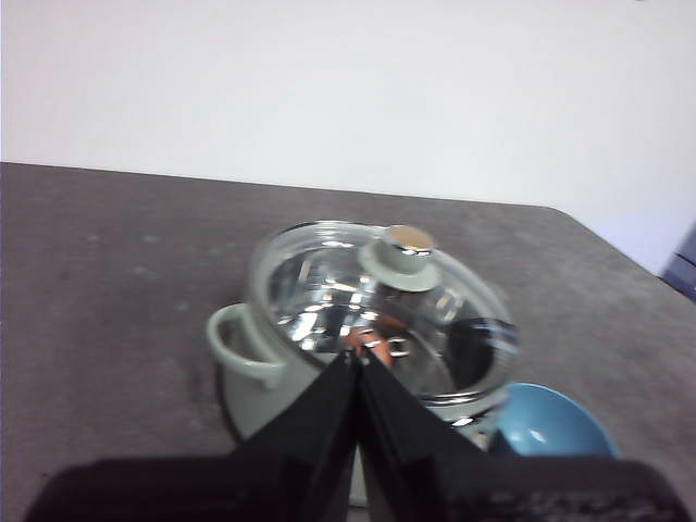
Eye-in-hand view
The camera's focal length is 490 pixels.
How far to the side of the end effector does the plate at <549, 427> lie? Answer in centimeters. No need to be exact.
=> 19 cm right
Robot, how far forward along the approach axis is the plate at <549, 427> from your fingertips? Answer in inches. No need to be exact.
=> 12 in
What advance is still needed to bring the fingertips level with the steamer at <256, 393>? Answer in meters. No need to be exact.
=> 0.19 m
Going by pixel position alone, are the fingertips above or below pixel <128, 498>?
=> above
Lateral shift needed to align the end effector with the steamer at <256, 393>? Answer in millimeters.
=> 73 mm left
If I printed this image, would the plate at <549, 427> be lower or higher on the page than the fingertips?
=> lower
